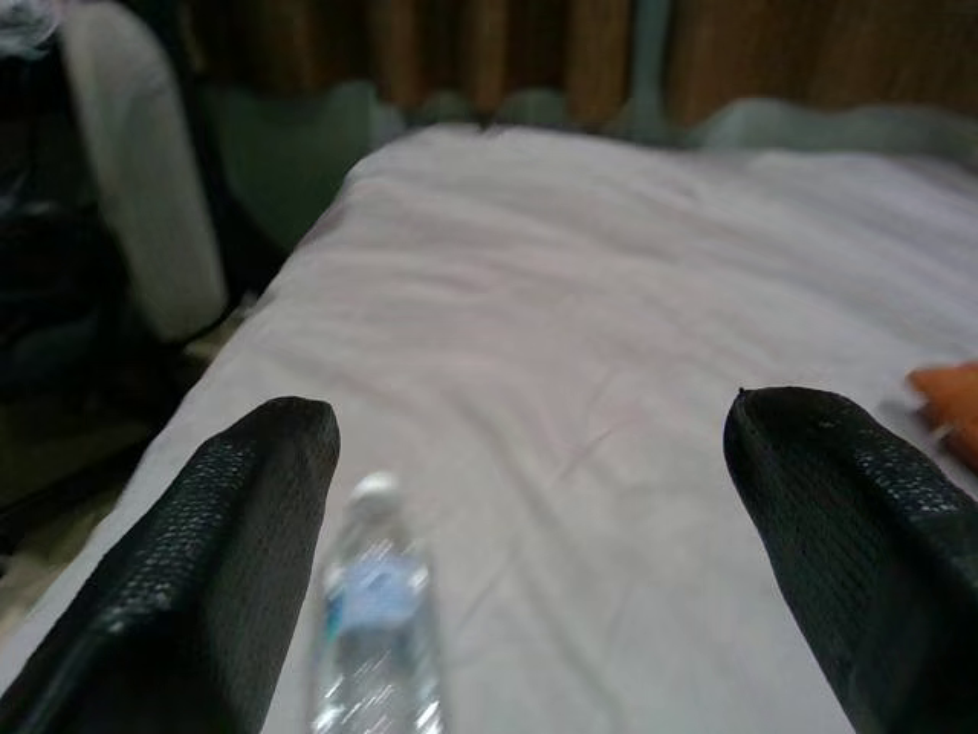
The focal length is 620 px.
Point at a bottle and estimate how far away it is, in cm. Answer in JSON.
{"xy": [378, 681], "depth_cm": 31.5}
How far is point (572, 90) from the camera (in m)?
0.81
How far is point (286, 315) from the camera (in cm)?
57.6
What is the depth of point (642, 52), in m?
0.83
